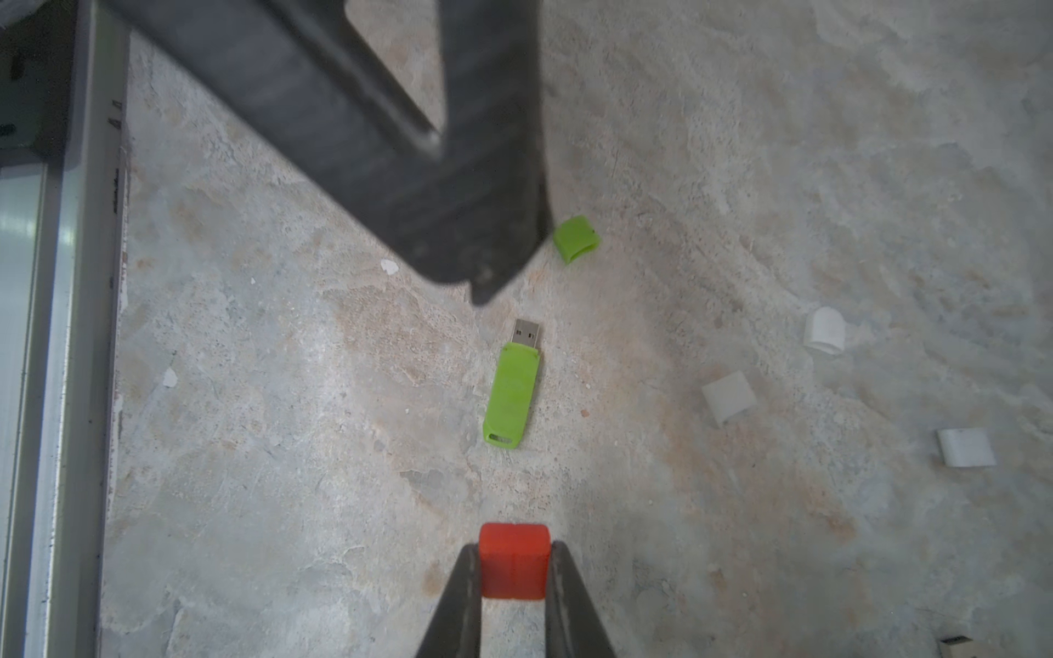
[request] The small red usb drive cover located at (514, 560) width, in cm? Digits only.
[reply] 1.5
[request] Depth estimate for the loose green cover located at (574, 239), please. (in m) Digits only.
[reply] 0.189
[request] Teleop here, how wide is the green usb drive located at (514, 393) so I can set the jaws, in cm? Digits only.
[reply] 1.8
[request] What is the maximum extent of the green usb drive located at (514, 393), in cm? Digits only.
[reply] 5.8
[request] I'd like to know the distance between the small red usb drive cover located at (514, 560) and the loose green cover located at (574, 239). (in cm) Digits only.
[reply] 14.6
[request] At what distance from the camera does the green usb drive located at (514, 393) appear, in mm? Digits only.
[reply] 169
